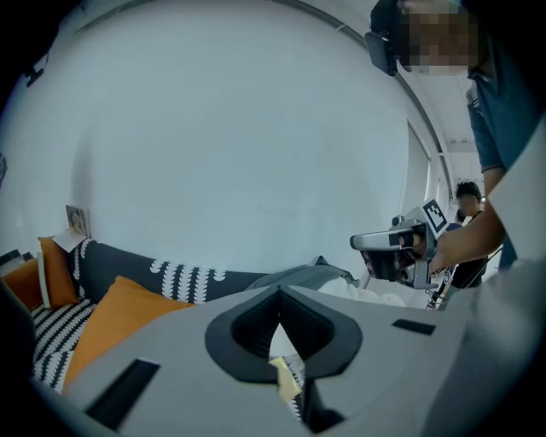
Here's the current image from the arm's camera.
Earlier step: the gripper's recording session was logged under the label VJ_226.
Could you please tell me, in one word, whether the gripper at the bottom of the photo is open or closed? Open
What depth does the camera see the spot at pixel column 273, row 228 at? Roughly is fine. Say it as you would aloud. five hundred forty millimetres
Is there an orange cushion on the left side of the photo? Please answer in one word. Yes
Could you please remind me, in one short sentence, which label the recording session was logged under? The recording session was logged under the label VJ_226.
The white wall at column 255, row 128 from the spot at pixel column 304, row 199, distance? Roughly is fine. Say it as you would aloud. three hundred sixty-five millimetres
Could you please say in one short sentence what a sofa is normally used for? A sofa is normally used for sitting or lounging on.
